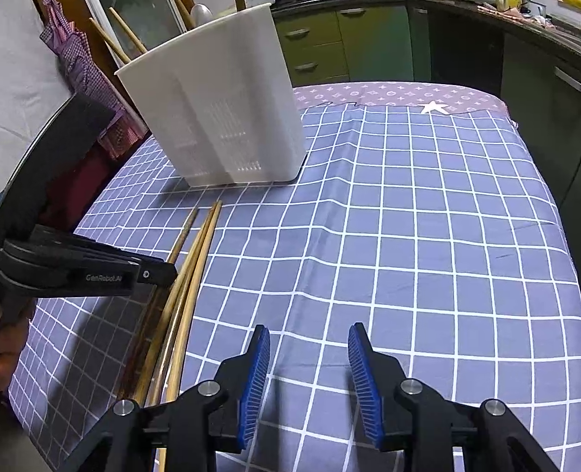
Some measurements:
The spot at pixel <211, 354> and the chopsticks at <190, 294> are fifty-two millimetres apart.
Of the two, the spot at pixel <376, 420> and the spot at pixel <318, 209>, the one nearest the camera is the spot at pixel <376, 420>.
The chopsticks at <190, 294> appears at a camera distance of two hundred five millimetres.
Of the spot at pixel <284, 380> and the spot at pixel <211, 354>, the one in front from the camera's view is the spot at pixel <284, 380>.
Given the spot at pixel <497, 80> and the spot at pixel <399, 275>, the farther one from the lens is the spot at pixel <497, 80>.
